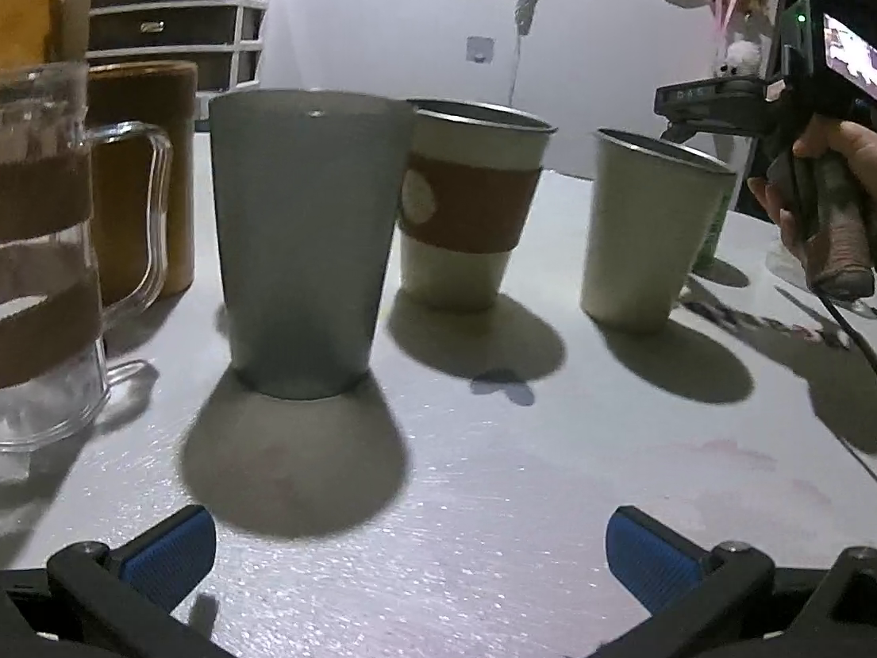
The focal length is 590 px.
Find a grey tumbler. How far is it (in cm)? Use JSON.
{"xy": [308, 167], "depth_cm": 17.4}
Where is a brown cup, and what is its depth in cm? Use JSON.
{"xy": [154, 92], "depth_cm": 22.7}
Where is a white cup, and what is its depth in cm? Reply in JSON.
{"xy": [656, 193], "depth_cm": 26.5}
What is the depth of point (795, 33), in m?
0.253
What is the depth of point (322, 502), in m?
0.184
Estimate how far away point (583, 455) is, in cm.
22.0
